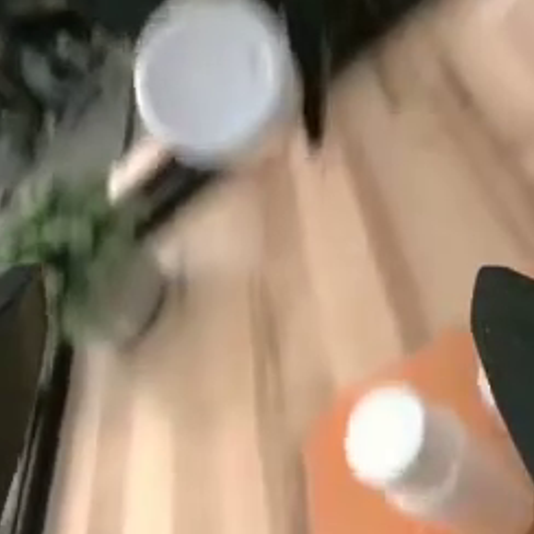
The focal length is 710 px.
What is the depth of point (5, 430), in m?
0.087
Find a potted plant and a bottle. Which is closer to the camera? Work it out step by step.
Potted plant: pixel (68, 233), depth ≈ 52.7 cm
Bottle: pixel (443, 476), depth ≈ 24.9 cm
Depths: 24.9 < 52.7
Answer: bottle
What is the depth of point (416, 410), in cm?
25.9
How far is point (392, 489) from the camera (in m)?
0.254
